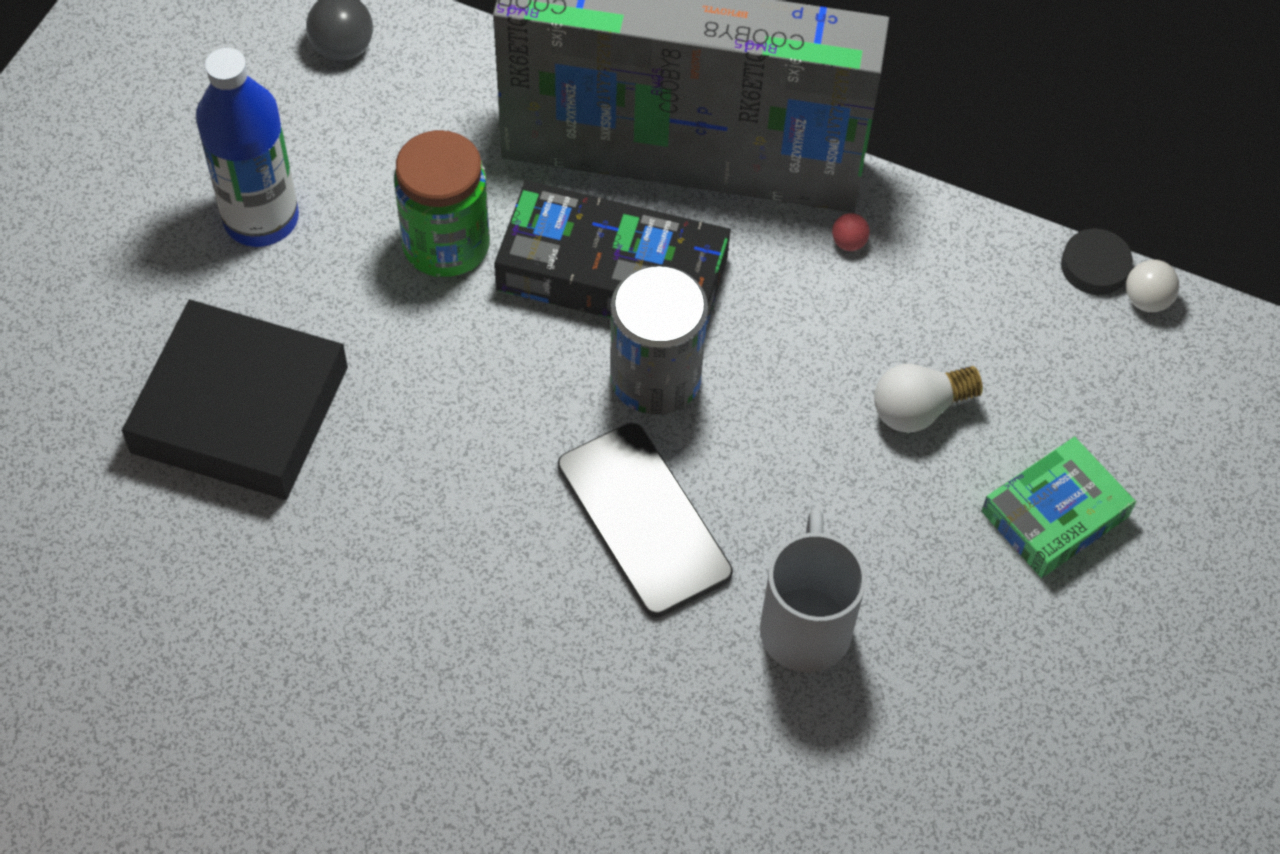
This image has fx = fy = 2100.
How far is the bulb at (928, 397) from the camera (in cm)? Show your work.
Physical size: about 4.5 cm
Endpoints: (928, 368), (928, 425)
Size in pixels = 425 - 368 = 57 px
Distance = focal length * physical size / size in pixels = 2100 * 4.5 / 57 = 165.8 cm
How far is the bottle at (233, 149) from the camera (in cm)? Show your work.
Physical size: about 6.3 cm
Endpoints: (205, 157), (283, 137)
Size in pixels = sqrt((283 - 205)^2 + (157 - 137)^2) = 81 px
Distance = focal length * physical size / size in pixels = 2100 * 6.3 / 81 = 163.3 cm
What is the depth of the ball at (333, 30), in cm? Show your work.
Physical size: about 5.7 cm
Endpoints: (306, 30), (372, 30)
Size in pixels = 372 - 306 = 66 px
Distance = focal length * physical size / size in pixels = 2100 * 5.7 / 66 = 181.4 cm
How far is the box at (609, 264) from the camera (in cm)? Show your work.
Physical size: about 9.5 cm
Endpoints: (598, 314), (624, 203)
Size in pixels = sqrt((624 - 598)^2 + (314 - 203)^2) = 114 px
Distance = focal length * physical size / size in pixels = 2100 * 9.5 / 114 = 175.0 cm
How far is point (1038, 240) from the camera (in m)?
1.769
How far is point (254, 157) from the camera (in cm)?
164.8
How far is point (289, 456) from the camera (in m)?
1.608
